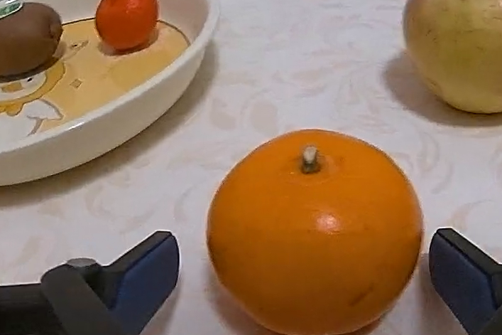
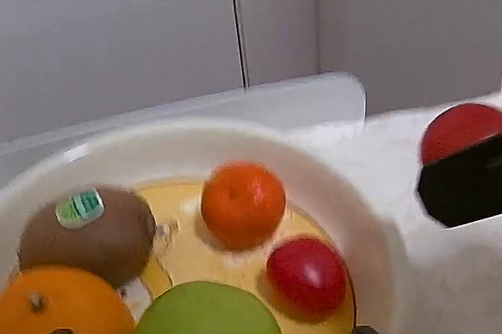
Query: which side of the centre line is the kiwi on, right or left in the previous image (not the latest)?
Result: left
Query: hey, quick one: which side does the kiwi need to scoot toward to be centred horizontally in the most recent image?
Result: right
